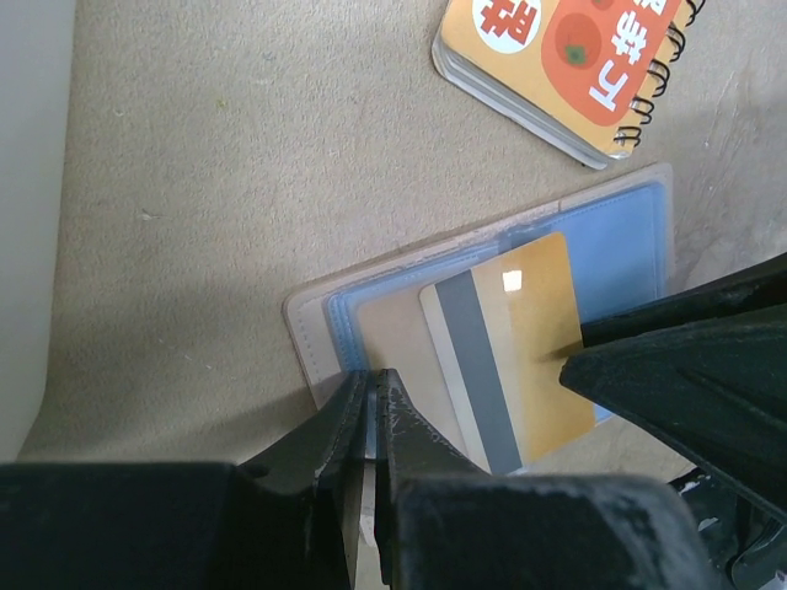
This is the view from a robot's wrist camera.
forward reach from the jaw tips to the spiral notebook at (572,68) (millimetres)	69
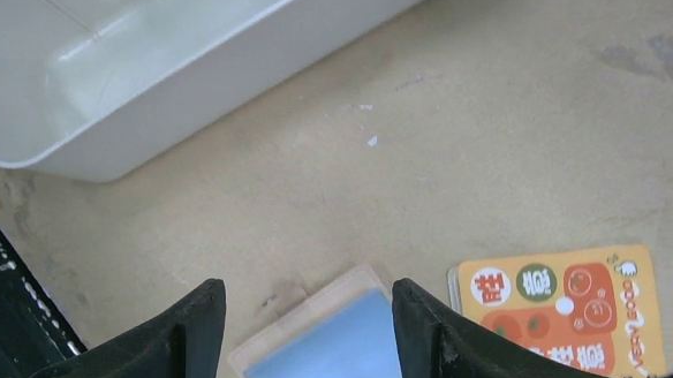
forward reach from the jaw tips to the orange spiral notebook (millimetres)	45
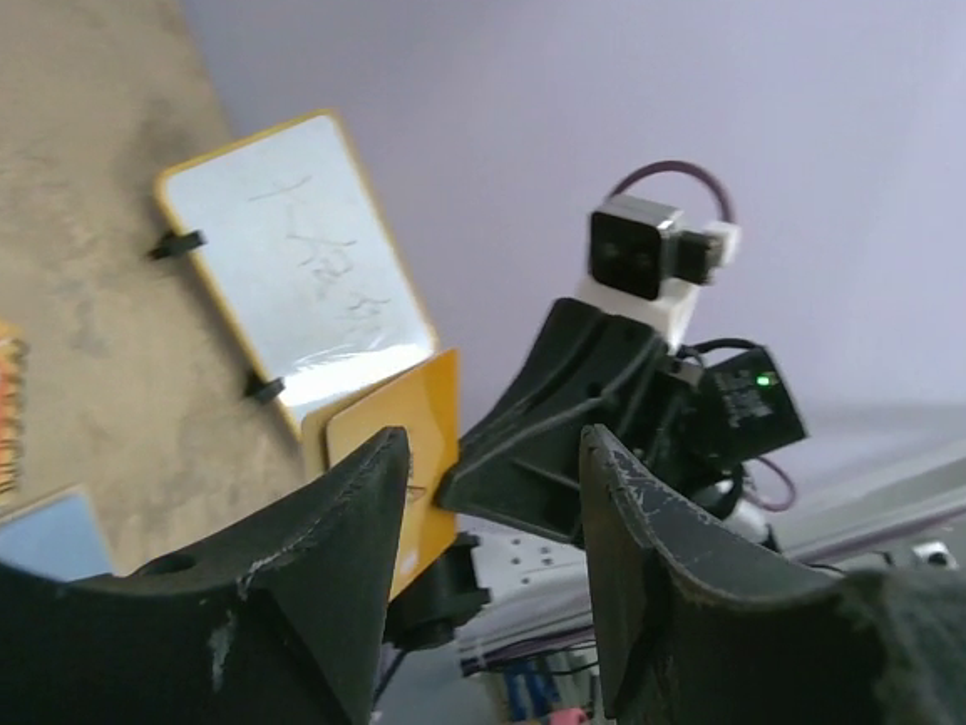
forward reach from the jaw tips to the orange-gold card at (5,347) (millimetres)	152
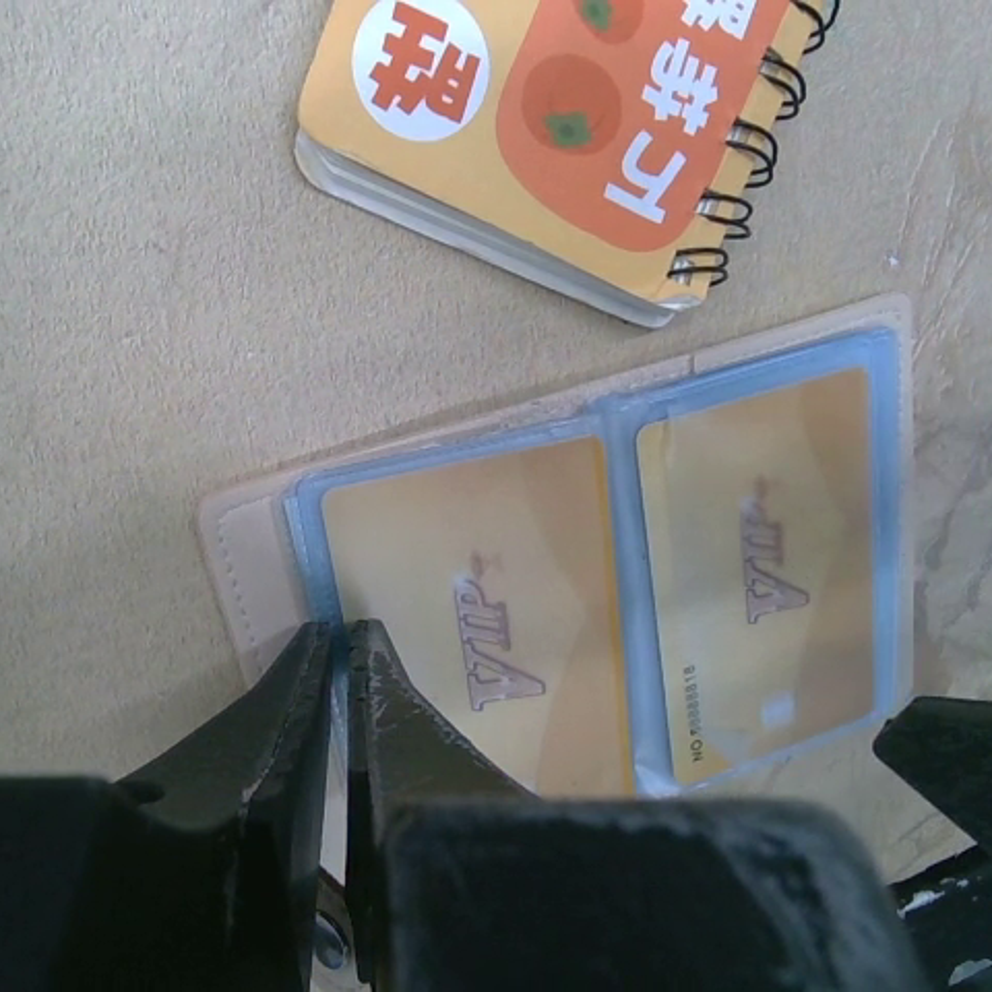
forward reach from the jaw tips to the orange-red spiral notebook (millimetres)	53
